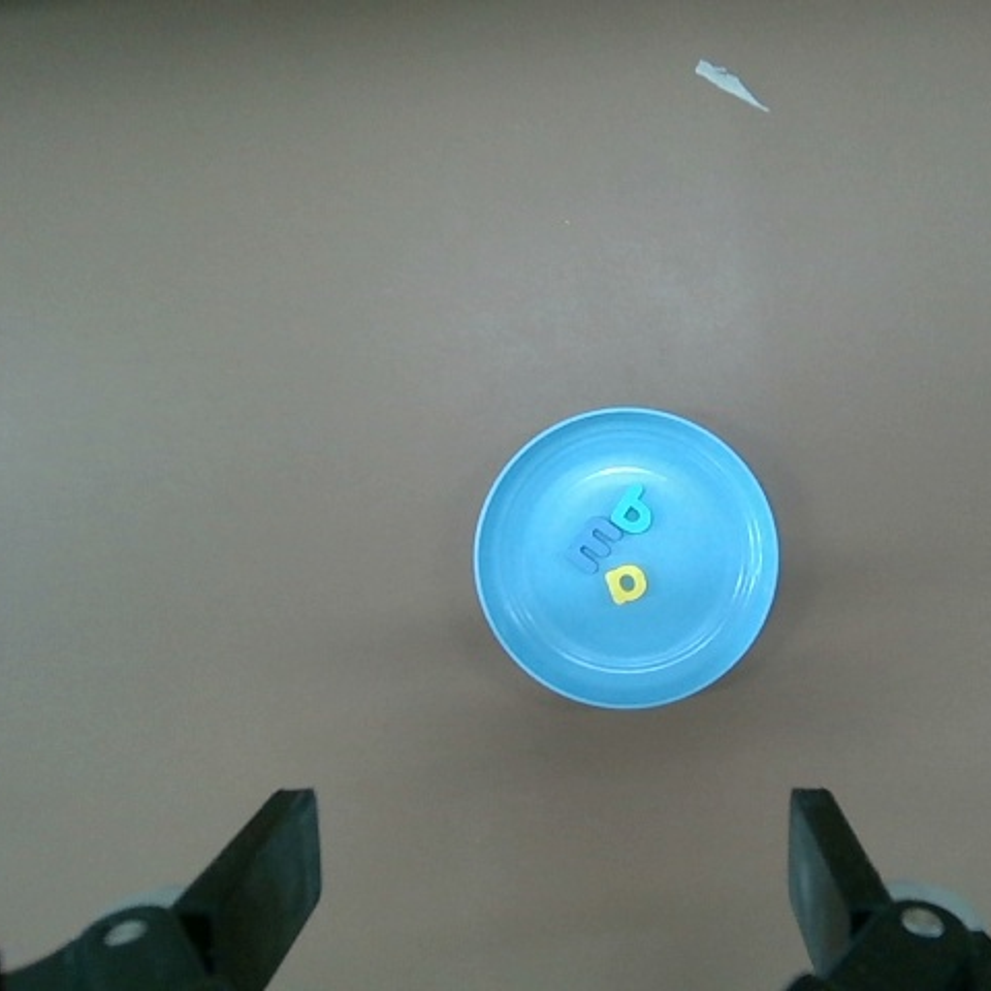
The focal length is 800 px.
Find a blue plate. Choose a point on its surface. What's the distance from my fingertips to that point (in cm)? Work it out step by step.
Where the fingertips would meet: at (557, 807), depth ≈ 16.4 cm
Blue plate: at (626, 556), depth ≈ 53.8 cm
Ahead = object depth − fingertip depth = 53.8 − 16.4 = 37.4 cm
Right of the fingertips ≈ 2.3 cm
Down from the fingertips ≈ -2.7 cm
Straight-line distance = √(ahead² + right² + down²) = √(37.4² + 2.3² + (-2.7)²) = 37.6 cm
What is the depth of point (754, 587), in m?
0.53
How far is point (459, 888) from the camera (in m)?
0.57
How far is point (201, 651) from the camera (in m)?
0.56
